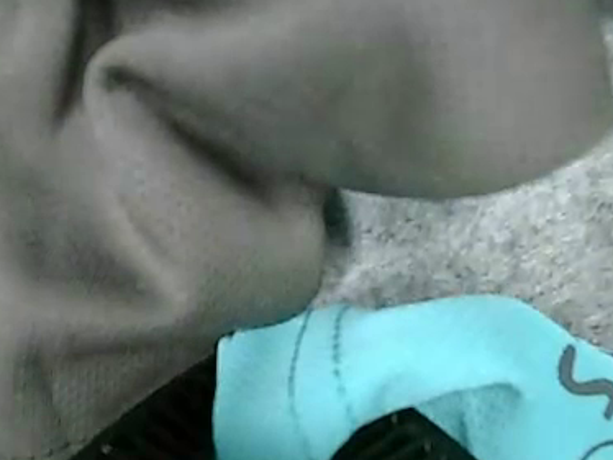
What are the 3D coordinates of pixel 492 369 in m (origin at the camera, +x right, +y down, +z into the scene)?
(0.026, 0.019, 0.104)

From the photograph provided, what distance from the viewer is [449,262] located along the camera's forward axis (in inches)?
4.43

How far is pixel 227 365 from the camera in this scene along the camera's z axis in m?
0.105

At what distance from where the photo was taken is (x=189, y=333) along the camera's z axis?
0.109 m

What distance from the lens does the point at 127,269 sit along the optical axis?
10.7 centimetres

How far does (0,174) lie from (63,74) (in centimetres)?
1.7

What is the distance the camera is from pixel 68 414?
115mm

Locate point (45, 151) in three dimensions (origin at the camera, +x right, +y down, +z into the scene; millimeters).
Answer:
(-37, -11, 105)

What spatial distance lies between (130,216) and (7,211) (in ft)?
0.057

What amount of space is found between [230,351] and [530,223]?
0.048 meters

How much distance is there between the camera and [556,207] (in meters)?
0.110

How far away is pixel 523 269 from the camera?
0.113m

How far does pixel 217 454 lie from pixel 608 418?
0.057 m

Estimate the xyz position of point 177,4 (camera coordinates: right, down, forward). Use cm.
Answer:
(-1.7, -3.0, 9.8)

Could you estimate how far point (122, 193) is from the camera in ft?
0.340

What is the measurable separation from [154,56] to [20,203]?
29mm

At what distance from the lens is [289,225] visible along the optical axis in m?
0.107
